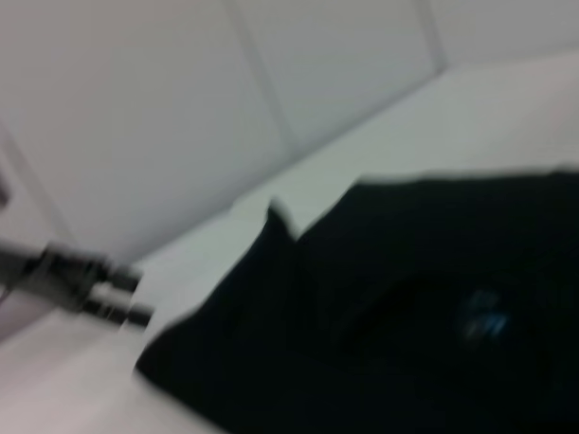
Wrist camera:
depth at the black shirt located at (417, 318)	0.458 m
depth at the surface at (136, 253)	0.878 m
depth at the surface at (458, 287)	0.474 m
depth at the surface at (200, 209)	0.932 m
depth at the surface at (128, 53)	0.850 m
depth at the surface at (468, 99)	1.024 m
